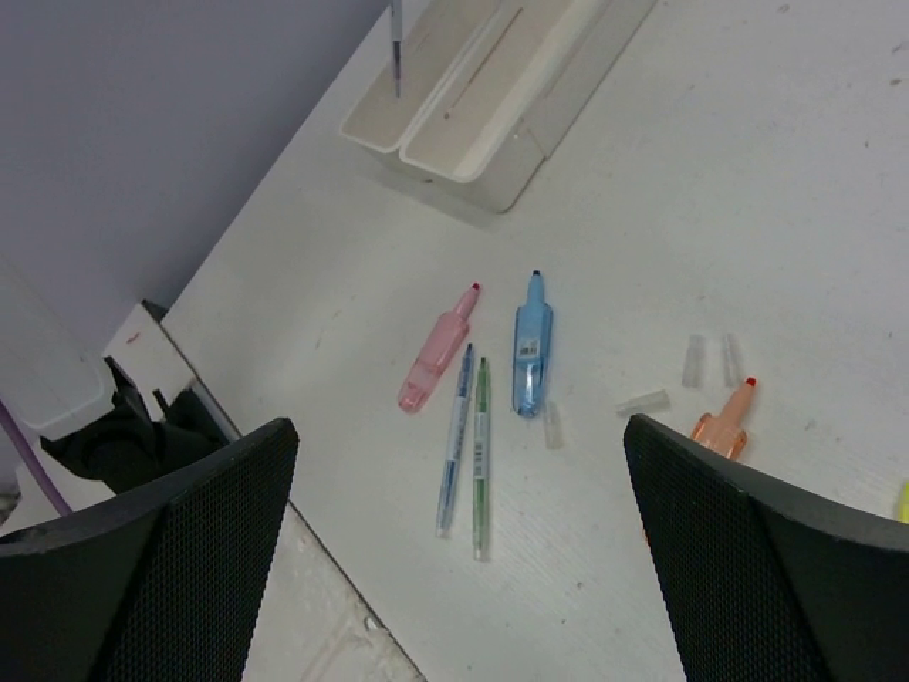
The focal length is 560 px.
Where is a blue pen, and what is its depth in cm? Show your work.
Pixel: (534, 316)
Opposite edges: (515, 342), (549, 345)
Size in pixels = √((549 - 515)² + (345 - 342)²) = 34 px
Physical size ≈ 2.4 cm
Distance = focal length × physical size / size in pixels = 560 × 2.4 / 34 = 39.5 cm
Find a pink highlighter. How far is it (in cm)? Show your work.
Pixel: (449, 333)
Opposite edges: (404, 411), (477, 282)
Size in pixels = √((477 - 404)² + (411 - 282)²) = 148 px
Physical size ≈ 11.8 cm
Distance = focal length × physical size / size in pixels = 560 × 11.8 / 148 = 44.6 cm
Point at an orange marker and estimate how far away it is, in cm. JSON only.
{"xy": [720, 434], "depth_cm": 31.8}
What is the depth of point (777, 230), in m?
0.36
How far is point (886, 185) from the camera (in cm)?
33.3
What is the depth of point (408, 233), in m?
0.52
